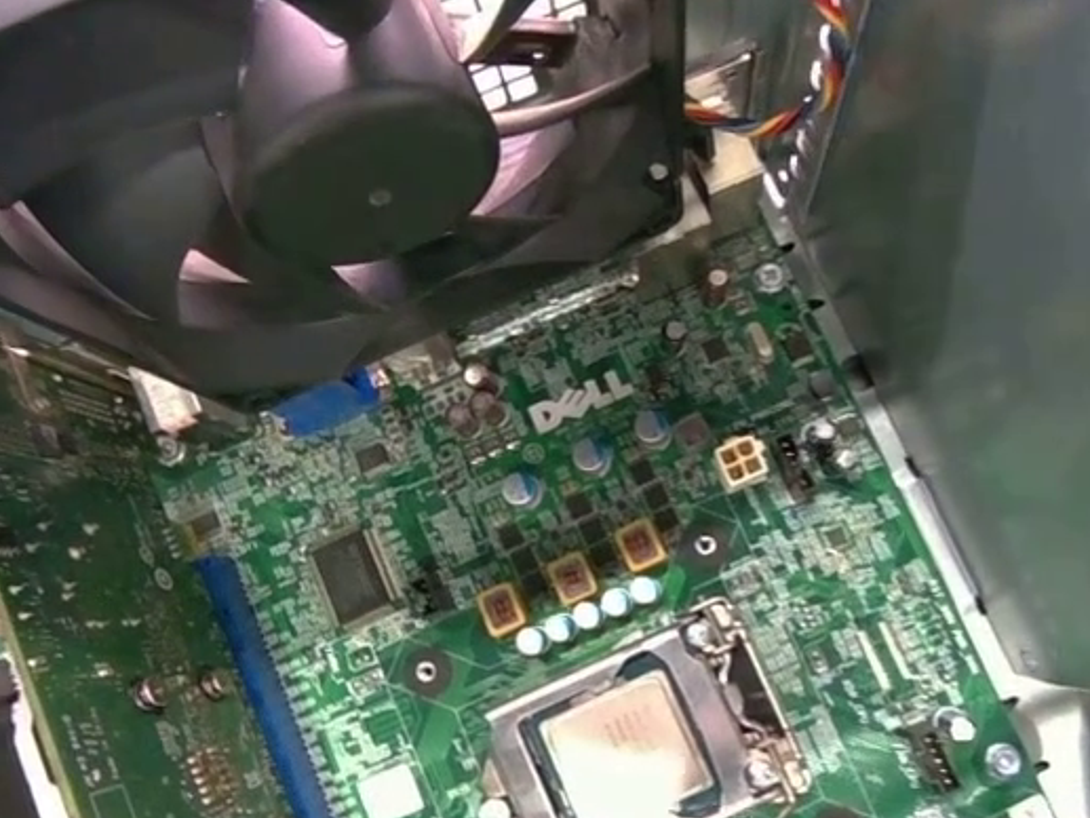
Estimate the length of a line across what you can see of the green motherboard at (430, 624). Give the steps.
Physical span: about 18.3 cm
Opposite edges: (36, 710), (910, 521)
Span in the image = sqrt((910 - 36)^2 + (710 - 521)^2) = 894 px
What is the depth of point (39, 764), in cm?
13.5
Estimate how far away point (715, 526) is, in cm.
21.0
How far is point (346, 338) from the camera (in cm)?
15.8
